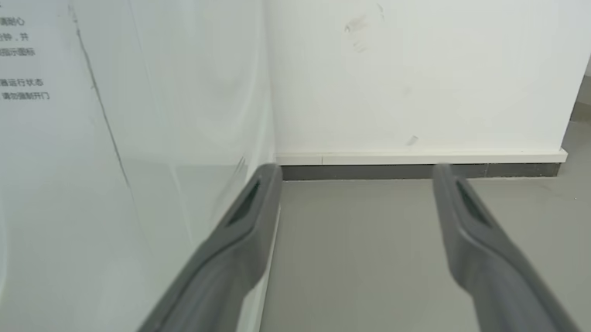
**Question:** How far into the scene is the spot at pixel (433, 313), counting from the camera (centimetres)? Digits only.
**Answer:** 61.2

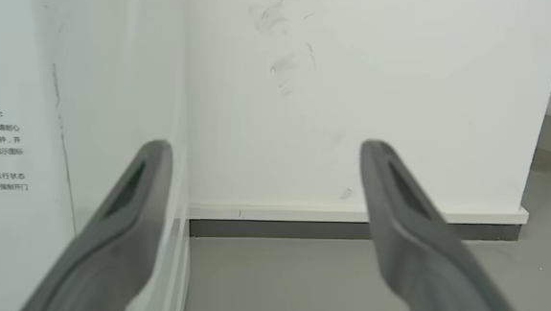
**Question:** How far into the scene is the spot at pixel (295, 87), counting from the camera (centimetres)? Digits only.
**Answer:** 88.9

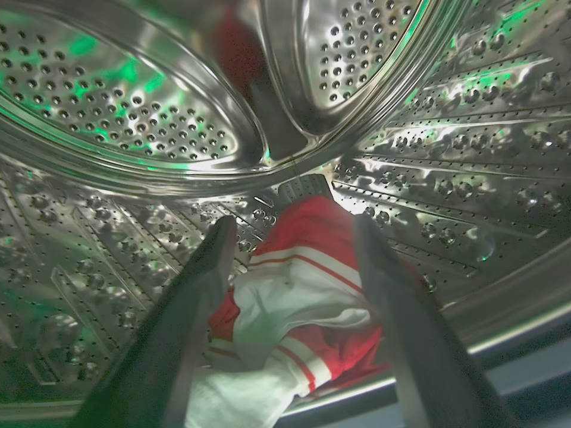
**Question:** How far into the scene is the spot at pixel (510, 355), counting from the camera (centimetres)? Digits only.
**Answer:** 12.4

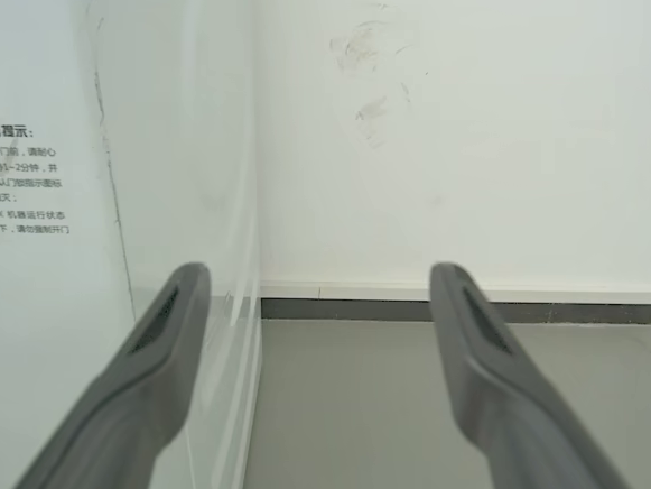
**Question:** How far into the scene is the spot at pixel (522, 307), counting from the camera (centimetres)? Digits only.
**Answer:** 97.6

